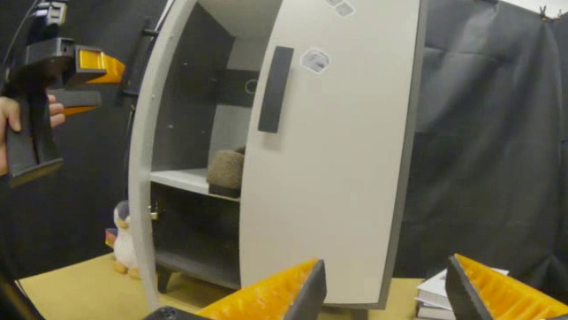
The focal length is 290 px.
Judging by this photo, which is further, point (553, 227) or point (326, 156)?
point (553, 227)

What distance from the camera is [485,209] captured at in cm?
85.8

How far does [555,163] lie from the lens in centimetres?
72.5

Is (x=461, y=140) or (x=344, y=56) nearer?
(x=344, y=56)

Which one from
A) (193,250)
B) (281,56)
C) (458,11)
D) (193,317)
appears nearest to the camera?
(193,317)

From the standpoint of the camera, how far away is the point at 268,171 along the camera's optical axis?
0.439m

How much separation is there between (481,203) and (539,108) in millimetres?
514

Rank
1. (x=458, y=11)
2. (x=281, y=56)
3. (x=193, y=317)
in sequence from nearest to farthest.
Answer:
(x=193, y=317), (x=281, y=56), (x=458, y=11)

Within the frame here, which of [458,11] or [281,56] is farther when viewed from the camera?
[458,11]

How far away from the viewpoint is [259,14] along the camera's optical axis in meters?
0.605

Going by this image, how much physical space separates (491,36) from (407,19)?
0.793 m

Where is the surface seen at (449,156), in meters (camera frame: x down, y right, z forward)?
(-0.010, 0.599, 0.905)

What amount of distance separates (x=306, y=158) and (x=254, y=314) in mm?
348

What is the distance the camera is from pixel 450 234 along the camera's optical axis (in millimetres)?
907

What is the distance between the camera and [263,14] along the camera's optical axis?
60.3 cm

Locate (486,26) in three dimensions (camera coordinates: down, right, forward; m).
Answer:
(-0.656, 0.799, 0.836)

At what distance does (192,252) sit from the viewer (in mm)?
604

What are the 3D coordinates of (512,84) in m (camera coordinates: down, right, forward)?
(-0.350, 0.880, 0.807)

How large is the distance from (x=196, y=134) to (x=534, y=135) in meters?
1.194

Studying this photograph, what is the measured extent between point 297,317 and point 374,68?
429 millimetres

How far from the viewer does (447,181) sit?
91.0cm

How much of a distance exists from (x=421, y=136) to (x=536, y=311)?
38.77 inches

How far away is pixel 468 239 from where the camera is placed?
0.884m
